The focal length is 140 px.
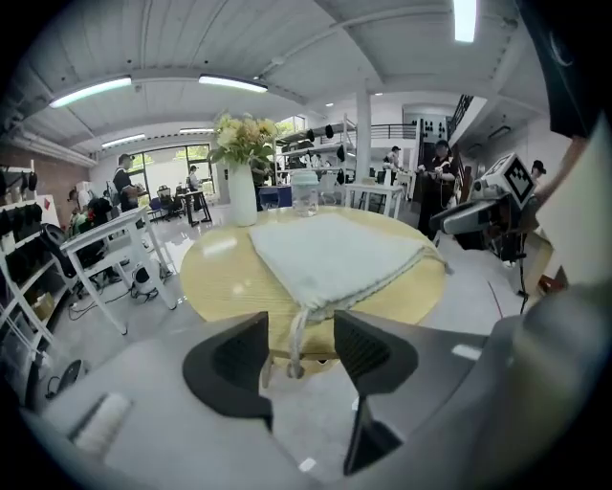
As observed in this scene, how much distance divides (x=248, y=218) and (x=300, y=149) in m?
3.207

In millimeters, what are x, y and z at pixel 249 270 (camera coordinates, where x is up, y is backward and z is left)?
(-41, -200, 76)

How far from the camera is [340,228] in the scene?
1.031 ft

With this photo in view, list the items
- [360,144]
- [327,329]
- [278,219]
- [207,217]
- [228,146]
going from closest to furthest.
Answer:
[327,329] < [228,146] < [278,219] < [360,144] < [207,217]

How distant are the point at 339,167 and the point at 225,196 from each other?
478.6cm

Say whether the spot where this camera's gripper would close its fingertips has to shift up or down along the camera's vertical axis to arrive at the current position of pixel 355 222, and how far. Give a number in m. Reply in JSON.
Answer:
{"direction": "up", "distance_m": 0.107}

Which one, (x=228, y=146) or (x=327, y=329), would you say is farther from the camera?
(x=228, y=146)

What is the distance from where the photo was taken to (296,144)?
10.158 feet

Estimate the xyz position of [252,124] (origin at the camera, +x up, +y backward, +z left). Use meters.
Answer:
(0.282, -0.279, 0.117)

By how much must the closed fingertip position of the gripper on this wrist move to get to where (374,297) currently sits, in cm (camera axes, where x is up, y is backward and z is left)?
(-1.0, -3.9, -7.5)

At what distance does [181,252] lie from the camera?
72.66 inches

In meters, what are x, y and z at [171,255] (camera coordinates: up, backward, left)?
(-0.196, -1.762, 1.989)

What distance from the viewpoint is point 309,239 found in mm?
264

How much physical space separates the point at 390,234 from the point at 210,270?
0.363 meters

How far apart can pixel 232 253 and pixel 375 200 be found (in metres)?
2.769

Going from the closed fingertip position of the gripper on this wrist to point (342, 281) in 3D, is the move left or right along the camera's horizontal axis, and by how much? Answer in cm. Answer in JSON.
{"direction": "right", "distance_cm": 3.9}

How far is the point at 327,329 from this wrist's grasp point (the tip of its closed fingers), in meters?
0.031

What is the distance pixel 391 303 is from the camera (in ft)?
0.451

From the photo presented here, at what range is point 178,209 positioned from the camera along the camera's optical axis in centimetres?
404.2

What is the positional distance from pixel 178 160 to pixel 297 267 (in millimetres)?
6625

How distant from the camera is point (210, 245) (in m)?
0.282

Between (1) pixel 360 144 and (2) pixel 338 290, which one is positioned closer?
(2) pixel 338 290

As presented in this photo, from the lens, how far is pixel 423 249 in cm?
22.3

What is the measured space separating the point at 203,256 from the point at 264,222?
0.208m

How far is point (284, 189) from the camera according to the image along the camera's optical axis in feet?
8.723

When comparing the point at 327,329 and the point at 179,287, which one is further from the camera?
the point at 179,287

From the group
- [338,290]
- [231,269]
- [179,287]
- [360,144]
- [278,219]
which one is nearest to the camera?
[338,290]
